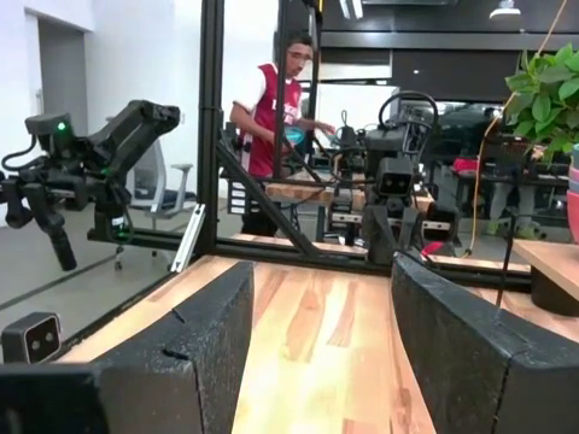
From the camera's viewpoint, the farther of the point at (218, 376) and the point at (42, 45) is the point at (42, 45).
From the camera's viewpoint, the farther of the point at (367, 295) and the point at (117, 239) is the point at (117, 239).
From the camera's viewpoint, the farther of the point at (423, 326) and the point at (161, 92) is the point at (161, 92).
